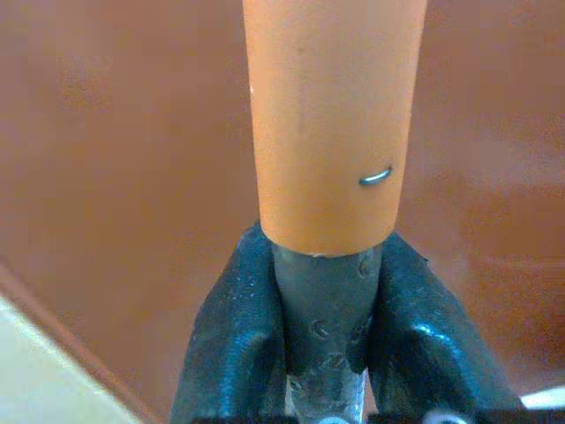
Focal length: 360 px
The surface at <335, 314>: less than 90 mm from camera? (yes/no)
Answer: yes
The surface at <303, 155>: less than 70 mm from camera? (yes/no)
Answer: yes
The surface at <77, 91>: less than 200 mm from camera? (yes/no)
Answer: no
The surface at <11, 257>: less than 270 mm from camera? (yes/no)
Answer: no
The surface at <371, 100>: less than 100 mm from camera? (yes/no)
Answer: yes
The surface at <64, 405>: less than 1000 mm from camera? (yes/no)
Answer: yes
